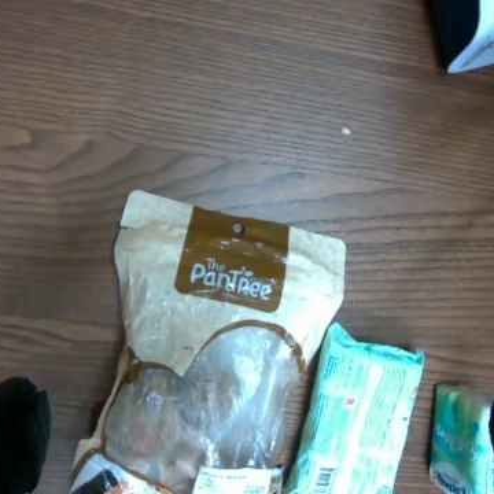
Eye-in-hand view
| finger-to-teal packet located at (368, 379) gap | 23.0 centimeters |
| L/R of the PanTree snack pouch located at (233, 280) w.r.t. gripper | left |
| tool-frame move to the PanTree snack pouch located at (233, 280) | 1.4 centimeters left, 7.3 centimeters down, 17.7 centimeters forward |
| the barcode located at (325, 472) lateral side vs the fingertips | right |
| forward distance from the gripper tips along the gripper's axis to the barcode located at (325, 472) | 13.4 centimeters |
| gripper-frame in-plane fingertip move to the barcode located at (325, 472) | 4.9 centimeters right, 19.9 centimeters down |
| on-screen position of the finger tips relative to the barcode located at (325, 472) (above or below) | above |
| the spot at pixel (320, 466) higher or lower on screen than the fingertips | lower |
